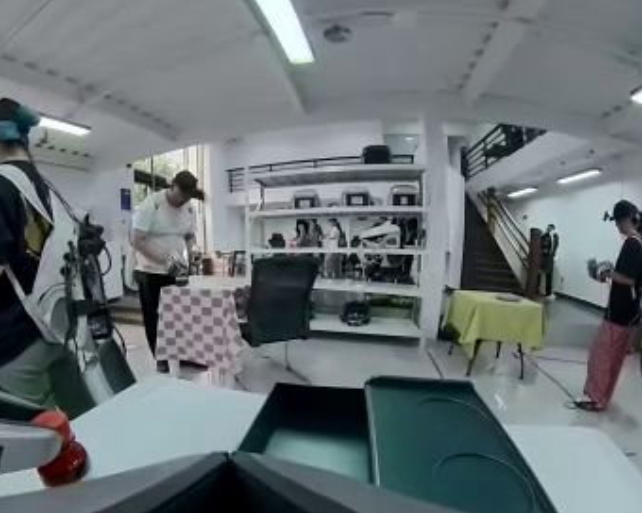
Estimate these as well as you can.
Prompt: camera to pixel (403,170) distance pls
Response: 3.07 meters

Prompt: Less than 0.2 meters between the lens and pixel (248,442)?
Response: no

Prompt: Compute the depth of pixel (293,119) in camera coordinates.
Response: 3.65 meters

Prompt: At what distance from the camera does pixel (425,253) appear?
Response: 3.13 meters

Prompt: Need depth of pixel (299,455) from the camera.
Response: 0.29 meters

